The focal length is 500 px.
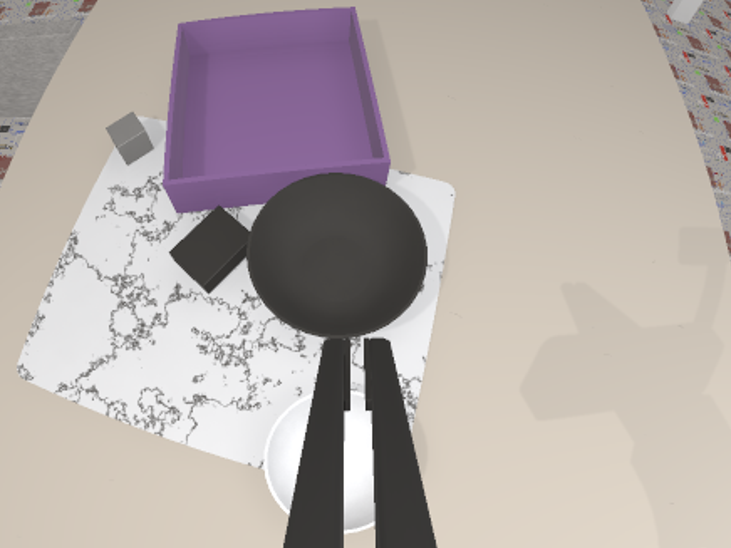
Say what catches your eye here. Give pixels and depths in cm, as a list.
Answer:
- bin (269,108): 55.5 cm
- box (212,248): 46.1 cm
- cube (129,138): 48.7 cm
- bowl (337,255): 49.3 cm

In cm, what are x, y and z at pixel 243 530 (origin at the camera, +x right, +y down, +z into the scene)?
(-10.6, 22.9, 39.6)

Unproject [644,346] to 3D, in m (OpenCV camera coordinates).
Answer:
(0.306, 0.083, 0.489)

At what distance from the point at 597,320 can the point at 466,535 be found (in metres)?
0.26

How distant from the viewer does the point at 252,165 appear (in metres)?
0.53

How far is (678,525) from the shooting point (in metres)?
0.42

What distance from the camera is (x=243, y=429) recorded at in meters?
0.43

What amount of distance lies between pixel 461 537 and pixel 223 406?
0.25 meters

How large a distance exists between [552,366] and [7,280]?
58.8 centimetres

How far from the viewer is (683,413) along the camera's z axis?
46.2cm

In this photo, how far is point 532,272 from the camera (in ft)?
1.68

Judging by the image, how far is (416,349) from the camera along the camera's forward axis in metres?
0.47

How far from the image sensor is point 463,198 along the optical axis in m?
0.54

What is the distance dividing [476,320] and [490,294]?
0.108 ft

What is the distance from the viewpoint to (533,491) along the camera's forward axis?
0.43m
